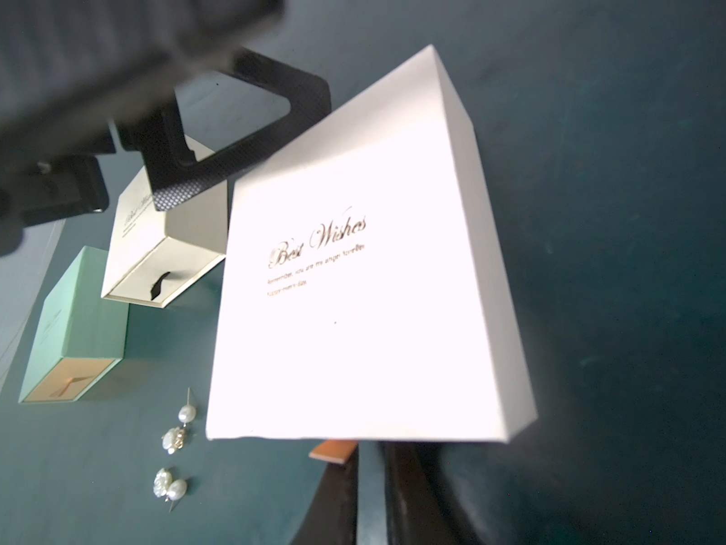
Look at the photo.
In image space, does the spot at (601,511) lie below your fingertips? yes
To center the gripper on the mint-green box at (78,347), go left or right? left
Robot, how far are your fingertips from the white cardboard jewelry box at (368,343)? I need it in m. 0.039 metres
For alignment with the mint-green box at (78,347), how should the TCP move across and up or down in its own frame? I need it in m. left: 0.211 metres, down: 0.061 metres
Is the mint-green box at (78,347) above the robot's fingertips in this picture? yes
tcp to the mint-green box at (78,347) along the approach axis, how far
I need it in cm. 11.4 centimetres
